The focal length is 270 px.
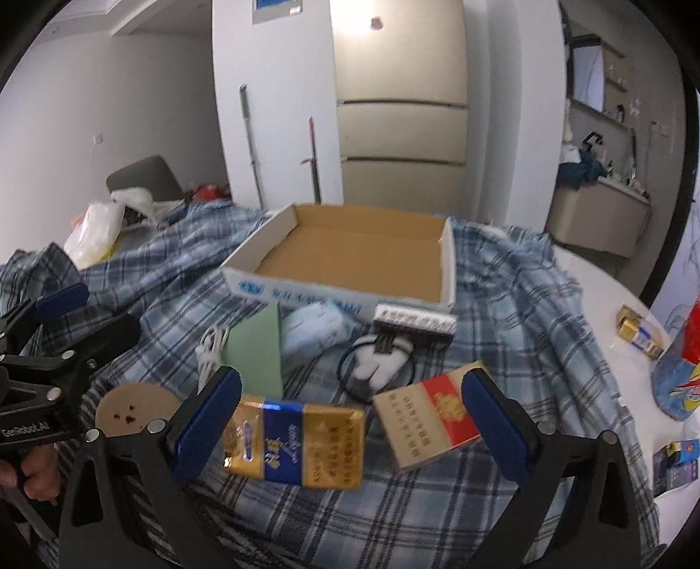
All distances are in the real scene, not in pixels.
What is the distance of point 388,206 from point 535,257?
35.18 inches

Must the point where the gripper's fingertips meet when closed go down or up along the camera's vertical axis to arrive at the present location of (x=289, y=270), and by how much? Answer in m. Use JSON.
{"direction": "up", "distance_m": 0.064}

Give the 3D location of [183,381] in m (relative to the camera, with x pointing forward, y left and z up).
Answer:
(0.203, 0.151, -0.081)

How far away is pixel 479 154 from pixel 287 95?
121.0 centimetres

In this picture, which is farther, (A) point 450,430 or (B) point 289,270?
(B) point 289,270

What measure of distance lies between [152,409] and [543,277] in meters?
0.394

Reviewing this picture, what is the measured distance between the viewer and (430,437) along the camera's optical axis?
14.4 cm

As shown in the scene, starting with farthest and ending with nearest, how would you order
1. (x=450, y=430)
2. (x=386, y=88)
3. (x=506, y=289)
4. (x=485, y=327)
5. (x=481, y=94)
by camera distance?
(x=481, y=94)
(x=386, y=88)
(x=506, y=289)
(x=485, y=327)
(x=450, y=430)

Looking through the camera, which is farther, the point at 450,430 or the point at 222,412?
the point at 450,430

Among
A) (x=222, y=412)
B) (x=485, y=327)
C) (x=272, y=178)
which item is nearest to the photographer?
(x=222, y=412)

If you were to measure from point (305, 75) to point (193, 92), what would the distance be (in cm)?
225.2

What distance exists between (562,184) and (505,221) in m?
0.394

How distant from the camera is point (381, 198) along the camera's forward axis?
1115mm

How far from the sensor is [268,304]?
0.934 ft

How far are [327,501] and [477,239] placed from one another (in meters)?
0.358

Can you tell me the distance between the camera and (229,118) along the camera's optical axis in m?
1.401

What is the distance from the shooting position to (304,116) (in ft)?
4.463

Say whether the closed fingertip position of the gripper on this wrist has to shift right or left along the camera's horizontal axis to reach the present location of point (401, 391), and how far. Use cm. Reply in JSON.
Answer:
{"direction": "right", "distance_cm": 3.5}

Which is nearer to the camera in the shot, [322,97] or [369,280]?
[369,280]

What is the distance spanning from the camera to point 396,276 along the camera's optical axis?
31.5 centimetres

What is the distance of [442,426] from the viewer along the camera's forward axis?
14.9 cm

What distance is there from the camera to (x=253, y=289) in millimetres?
275

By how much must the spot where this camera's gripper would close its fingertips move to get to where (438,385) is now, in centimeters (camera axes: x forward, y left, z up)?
(4.5, -6.2, -2.9)

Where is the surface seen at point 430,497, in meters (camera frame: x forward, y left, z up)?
(0.130, -0.052, -0.131)

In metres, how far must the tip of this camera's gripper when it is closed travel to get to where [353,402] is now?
0.080

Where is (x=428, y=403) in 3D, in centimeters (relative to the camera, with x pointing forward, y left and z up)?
(16.4, -5.3, -7.4)

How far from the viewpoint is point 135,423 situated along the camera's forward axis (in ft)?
0.437
